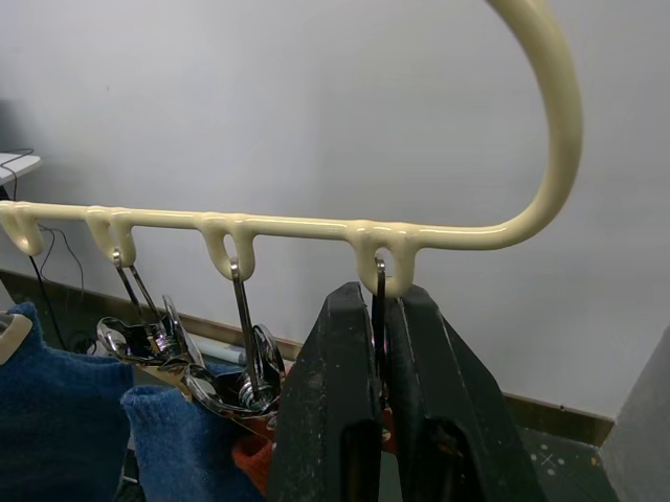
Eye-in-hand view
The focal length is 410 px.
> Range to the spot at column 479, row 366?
71 millimeters.
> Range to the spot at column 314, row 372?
69 millimeters.
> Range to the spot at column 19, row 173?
872 millimeters.
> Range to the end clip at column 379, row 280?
91 millimeters.
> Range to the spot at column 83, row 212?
118 millimeters.
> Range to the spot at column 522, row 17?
62 millimeters.
